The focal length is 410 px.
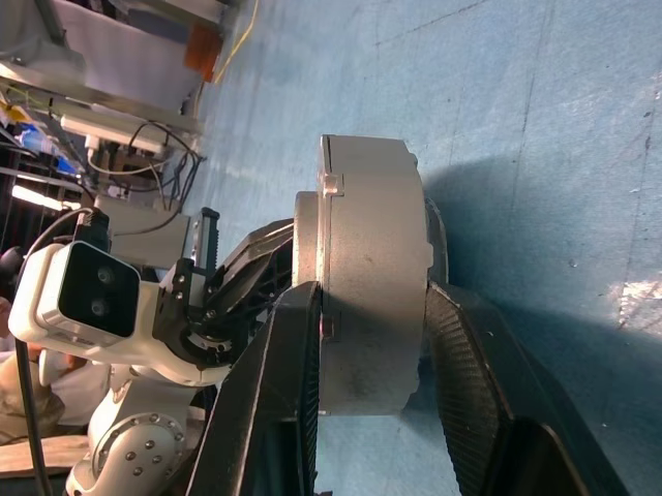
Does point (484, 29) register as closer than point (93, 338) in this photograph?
Yes

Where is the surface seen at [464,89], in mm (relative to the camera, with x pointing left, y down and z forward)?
(-52, -60, 153)

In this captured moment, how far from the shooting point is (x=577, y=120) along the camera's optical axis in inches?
4.26

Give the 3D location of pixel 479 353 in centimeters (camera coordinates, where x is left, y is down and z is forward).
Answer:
(-2.5, 1.7, 6.8)

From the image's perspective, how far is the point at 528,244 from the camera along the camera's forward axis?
114 mm

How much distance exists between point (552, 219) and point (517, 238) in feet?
0.038

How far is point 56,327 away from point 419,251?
16.4 centimetres

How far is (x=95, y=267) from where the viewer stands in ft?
0.616

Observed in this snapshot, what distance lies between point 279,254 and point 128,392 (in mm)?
163

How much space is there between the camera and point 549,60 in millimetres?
121

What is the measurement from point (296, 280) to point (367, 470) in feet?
0.318

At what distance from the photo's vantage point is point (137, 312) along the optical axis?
20.2cm

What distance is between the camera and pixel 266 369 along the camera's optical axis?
6.8 centimetres

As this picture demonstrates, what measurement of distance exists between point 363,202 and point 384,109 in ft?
0.405

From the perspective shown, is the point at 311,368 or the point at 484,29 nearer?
the point at 311,368

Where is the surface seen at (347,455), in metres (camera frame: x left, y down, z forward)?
(-0.009, 0.088, 0.173)

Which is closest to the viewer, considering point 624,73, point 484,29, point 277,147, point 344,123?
point 624,73

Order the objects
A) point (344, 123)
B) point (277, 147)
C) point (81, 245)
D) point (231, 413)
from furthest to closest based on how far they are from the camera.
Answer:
1. point (277, 147)
2. point (344, 123)
3. point (81, 245)
4. point (231, 413)

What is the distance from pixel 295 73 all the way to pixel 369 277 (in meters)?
0.304

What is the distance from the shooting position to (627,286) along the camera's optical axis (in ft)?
0.291

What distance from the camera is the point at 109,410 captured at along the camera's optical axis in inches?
10.26

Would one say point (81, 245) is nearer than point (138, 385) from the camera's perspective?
Yes

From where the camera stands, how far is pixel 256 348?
73 millimetres
